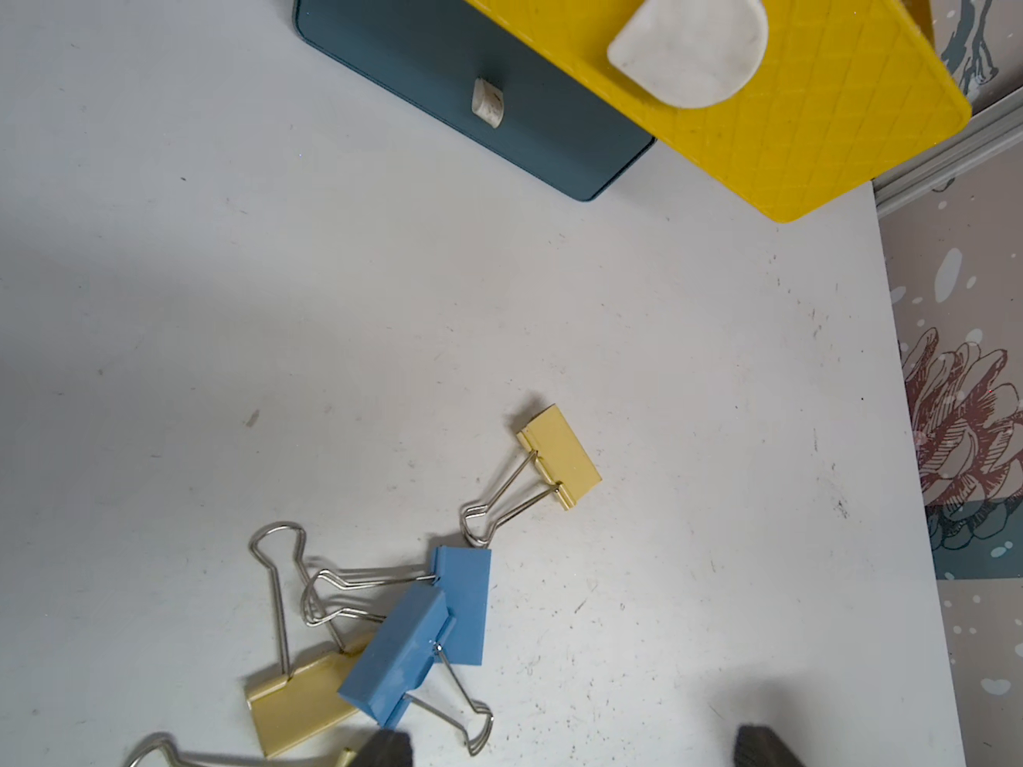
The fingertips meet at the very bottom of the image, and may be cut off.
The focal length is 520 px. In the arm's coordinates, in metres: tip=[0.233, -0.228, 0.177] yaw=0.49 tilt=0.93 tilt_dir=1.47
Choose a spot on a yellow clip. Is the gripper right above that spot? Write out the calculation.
Yellow clip: pixel (299, 710)
Going straight down, the gripper lands at: (358, 669)
Offset right in the image ≈ -0.018 m
Offset up in the image ≈ -0.014 m
Image right, in the arm's axes = (cos(yaw), sin(yaw)) = (cos(0.49), sin(0.49)) = (0.882, 0.471)
Image up, in the arm's axes = (-sin(yaw), cos(yaw)) = (-0.471, 0.882)
Move = offset right × image right + offset up × image up = -0.018 × (0.882, 0.471) + (-0.014) × (-0.471, 0.882) = (-0.009, -0.021) m
Goal = tip + move = (0.233, -0.228) + (-0.009, -0.021) = (0.224, -0.249) m
Length of the move = √((-0.009)² + (-0.021)²) = 0.023 m
Lined up (within 0.02 m)? 0.023 ≥ 0.02, so no
